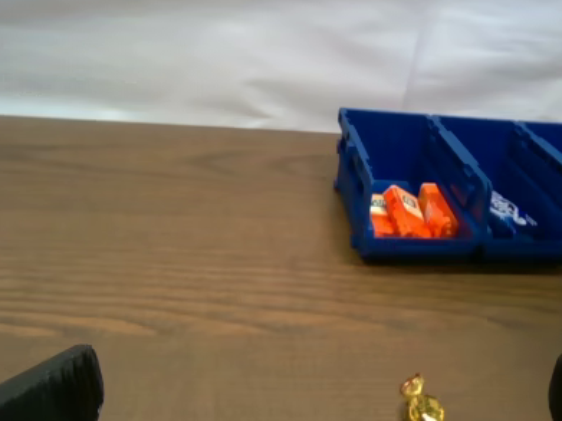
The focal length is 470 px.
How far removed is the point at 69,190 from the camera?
1.489 ft

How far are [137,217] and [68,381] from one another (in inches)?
13.56

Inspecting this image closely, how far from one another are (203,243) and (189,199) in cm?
7.3

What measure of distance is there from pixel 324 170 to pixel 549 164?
0.762ft

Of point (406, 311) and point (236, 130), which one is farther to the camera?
point (236, 130)

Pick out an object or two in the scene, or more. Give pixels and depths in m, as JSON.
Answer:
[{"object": "wooden table", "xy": [82, 234], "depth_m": 0.399}, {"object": "gold-wrapped candy", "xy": [421, 417], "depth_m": 0.259}]

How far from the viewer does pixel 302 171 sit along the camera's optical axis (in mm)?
522

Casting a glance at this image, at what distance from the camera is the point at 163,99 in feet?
1.97

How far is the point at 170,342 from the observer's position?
0.31 meters

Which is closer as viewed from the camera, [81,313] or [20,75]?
[81,313]

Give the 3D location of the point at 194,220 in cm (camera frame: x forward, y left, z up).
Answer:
(42.7, 7.7, -0.9)

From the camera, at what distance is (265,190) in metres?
0.48

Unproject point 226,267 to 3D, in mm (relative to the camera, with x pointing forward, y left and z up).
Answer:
(375, 43, -46)

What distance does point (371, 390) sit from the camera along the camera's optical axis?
0.28 metres

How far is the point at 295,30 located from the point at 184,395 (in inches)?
17.27

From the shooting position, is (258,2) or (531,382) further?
(258,2)

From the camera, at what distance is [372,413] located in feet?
0.89

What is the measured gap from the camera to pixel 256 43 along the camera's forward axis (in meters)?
0.57
